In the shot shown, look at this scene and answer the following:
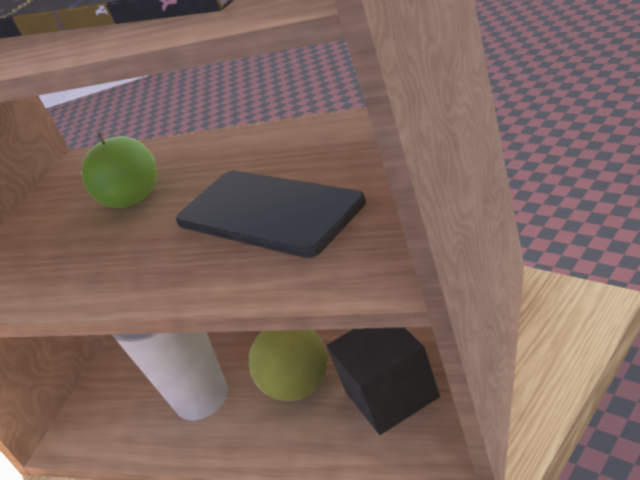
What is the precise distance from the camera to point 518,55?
2.448 m

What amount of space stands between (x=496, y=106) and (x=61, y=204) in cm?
176.9

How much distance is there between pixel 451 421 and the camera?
58.2 cm

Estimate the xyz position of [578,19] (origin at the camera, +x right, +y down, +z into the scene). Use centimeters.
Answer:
(86.2, -73.5, 252.2)

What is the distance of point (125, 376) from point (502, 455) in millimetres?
380

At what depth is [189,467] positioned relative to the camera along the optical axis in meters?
0.625

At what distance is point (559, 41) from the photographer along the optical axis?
243.9 cm

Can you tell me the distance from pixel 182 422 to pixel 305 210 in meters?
0.255

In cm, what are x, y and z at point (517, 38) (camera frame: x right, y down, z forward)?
(66.5, -67.9, 254.7)

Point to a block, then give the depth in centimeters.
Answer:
(384,374), 56.5 centimeters

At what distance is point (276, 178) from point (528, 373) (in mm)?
257

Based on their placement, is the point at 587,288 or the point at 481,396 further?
the point at 587,288

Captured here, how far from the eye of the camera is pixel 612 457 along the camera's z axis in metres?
1.234

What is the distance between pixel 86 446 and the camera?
68.1 centimetres

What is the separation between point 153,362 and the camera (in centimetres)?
61.2

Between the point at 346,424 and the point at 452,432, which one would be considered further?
the point at 346,424

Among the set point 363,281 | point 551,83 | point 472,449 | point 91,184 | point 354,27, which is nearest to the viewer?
point 354,27

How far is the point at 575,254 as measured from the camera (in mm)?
1637

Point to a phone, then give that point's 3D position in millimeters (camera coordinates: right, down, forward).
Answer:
[272,212], at (-34, -20, 541)
